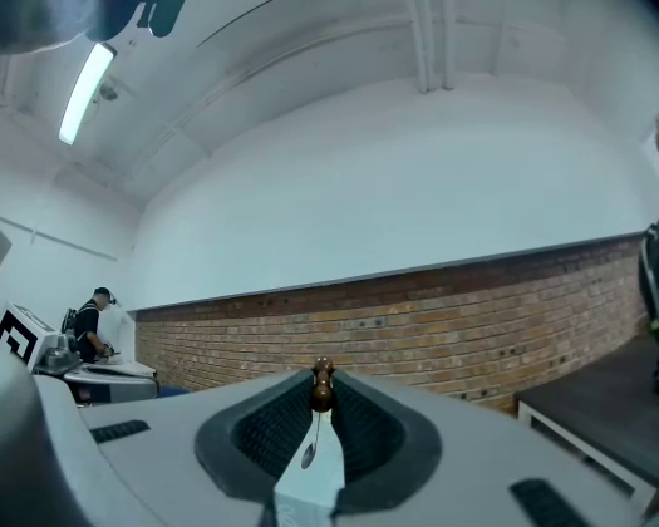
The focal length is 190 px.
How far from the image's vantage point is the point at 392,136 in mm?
1037

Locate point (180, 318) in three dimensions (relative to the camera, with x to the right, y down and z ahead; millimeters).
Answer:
(-1384, 485, 1422)

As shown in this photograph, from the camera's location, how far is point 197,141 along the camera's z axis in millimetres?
1611

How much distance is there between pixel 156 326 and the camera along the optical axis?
5.103 ft

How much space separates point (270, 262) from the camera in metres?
1.05

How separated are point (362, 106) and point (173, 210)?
6.958ft

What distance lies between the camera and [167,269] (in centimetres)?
145.6

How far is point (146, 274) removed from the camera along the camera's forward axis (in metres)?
1.64

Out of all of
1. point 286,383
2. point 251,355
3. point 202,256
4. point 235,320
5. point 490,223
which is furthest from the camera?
point 202,256

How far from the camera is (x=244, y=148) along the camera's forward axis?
1533mm

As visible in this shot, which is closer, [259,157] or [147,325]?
[259,157]

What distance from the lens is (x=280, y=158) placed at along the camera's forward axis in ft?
4.24

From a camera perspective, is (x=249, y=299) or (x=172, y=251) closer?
(x=249, y=299)

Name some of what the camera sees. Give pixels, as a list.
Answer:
- spoon [308, 456]

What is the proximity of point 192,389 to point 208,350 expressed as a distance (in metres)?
0.44

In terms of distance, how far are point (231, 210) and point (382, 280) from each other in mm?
1173

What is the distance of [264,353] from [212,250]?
0.83 metres

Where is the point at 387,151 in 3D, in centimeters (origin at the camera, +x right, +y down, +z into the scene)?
(33.7, -65.9, 101.2)
